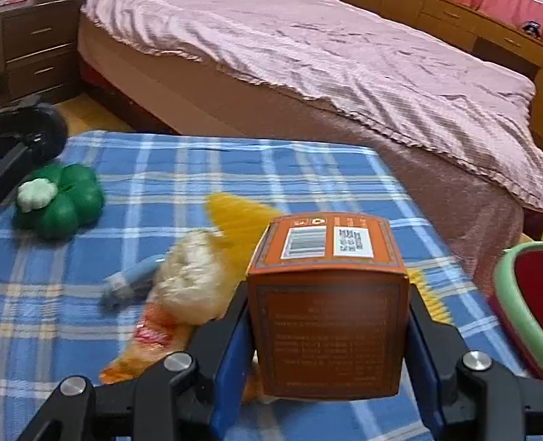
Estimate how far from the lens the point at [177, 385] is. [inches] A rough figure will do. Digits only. 3
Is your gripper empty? No, a reddish-brown container is between your gripper's fingers.
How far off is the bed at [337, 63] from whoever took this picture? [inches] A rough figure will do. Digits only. 39
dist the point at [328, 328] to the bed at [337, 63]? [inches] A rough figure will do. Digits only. 40
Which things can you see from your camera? I can see a reddish-brown container, black gripper fingers, a blue plaid cloth, several yellow, cream, orange and green items, part of a red and green round object, a bed with a pink cover, and wooden drawers.
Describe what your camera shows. My black gripper is around a reddish-brown container with a white label on top, above a blue plaid cloth with colorful items on it, with a pink-covered bed and wooden drawers behind.
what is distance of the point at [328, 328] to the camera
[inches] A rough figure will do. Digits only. 4
